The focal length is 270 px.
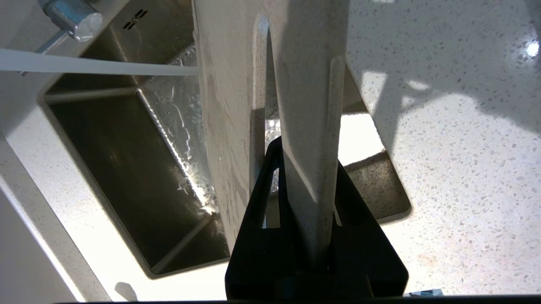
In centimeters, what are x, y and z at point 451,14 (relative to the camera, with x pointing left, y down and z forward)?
(-16.3, -12.5, 24.3)

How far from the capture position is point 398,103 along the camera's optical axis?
0.280 m

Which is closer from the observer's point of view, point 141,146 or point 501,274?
point 501,274

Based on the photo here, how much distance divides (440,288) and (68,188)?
2.300ft

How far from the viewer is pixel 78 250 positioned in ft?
2.097

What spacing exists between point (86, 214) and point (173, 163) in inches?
9.35

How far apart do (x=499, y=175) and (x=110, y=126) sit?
28.49 inches

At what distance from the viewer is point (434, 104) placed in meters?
0.267

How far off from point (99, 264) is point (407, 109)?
685 mm

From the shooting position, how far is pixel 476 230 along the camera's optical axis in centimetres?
27.9

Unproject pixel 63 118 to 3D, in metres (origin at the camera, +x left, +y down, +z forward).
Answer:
(0.439, -0.074, 0.574)

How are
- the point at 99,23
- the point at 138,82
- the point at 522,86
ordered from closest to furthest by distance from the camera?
the point at 522,86, the point at 99,23, the point at 138,82

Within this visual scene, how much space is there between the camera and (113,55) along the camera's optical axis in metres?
0.504

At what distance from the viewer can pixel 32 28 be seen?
46.2 centimetres

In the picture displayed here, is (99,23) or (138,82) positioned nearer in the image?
(99,23)

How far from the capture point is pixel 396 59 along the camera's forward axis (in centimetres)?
27.1

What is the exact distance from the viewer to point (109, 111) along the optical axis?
660mm

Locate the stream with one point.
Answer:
(97,66)
